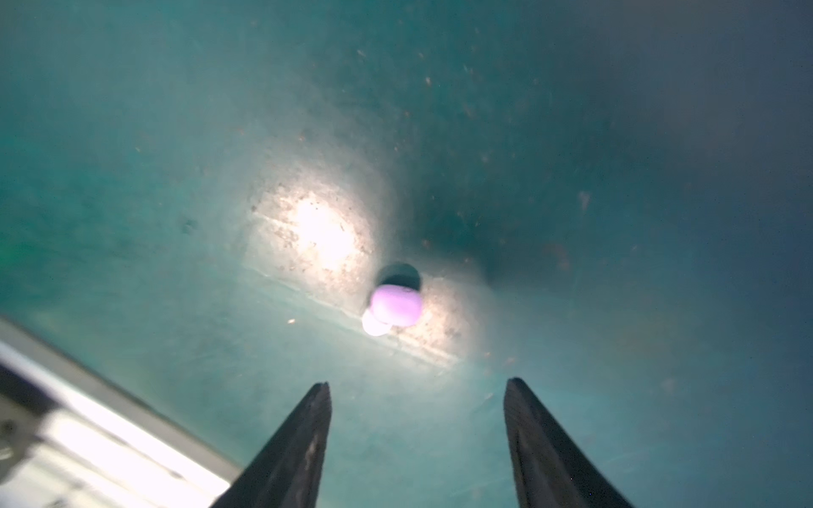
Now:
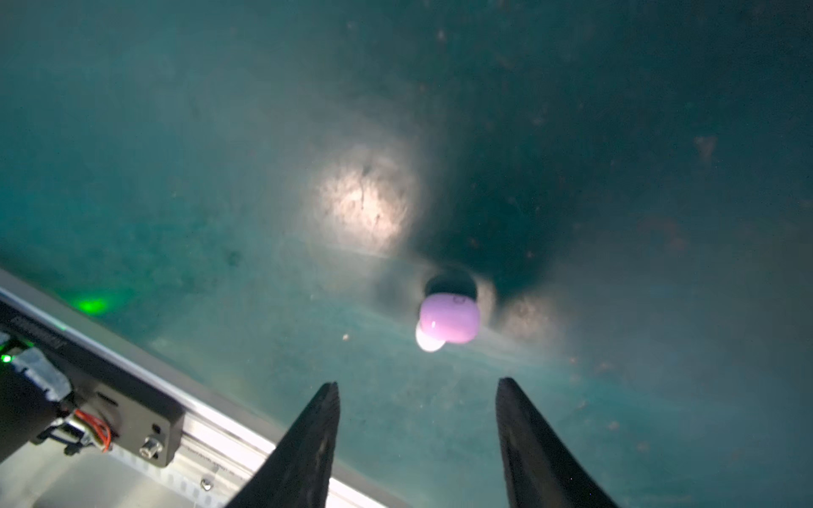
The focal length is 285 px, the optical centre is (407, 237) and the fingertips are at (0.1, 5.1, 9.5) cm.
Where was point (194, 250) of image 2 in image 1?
[141, 211]
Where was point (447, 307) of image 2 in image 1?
[396, 296]
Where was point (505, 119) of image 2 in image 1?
[462, 151]
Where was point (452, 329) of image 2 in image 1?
[401, 318]
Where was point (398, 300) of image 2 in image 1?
[350, 288]
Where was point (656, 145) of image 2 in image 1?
[556, 192]
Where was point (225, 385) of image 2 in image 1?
[124, 373]
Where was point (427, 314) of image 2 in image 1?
[379, 302]
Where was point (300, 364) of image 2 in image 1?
[232, 349]
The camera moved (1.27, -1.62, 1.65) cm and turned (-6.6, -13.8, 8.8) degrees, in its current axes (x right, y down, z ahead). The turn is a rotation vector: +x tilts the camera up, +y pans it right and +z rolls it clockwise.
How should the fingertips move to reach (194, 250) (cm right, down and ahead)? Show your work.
Same point in image 1: (141, 211)
Lens distortion: small
Without the rotation = (141, 211) rotated by (6.6, 13.8, -8.8) degrees = (243, 215)
Shift in x = 243 - 194 = 49 px
Pixels from centre = 243 - 407 = -164 px
Depth = (focal length * move right - pixels from centre * move ahead) / shift = (285 * 1.27 - (-164) * 1.65) / 49 = (361.95 - (-270.6)) / 49 = 632.55 / 49 = 12.9 cm
Right of the camera = (x - centre x) * depth / focal length = (194 - 407) * 12.9 / 285 = -9.6 cm
Down from the camera = (y - centre y) * depth / focal length = (250 - 237) * 12.9 / 285 = 0.6 cm
Offset = (right, down, depth) - fingertips = (-9.6, 0.6, 12.9) - (0.1, 5.1, 9.5) = (-9.7, -4.5, 3.4) cm
Between the fingers? no
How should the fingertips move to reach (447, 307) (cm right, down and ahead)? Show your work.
Same point in image 1: (396, 296)
Lens distortion: small
Without the rotation = (396, 296) rotated by (6.6, 13.8, -8.8) degrees = (472, 259)
Shift in y = 259 - 307 = -48 px
Pixels from centre = 259 - 237 = 22 px
Depth = (focal length * move down - pixels from centre * move ahead) / shift = (285 * (-1.62) - 22 * 1.65) / (-48) = (-461.7 - 36.3) / (-48) = -498 / (-48) = 10.4 cm
Right of the camera: about 1.5 cm
Down from the camera: about 2.4 cm
Offset = (right, down, depth) - fingertips = (1.5, 2.4, 10.4) - (0.1, 5.1, 9.5) = (1.4, -2.7, 0.9) cm
Between the fingers? no
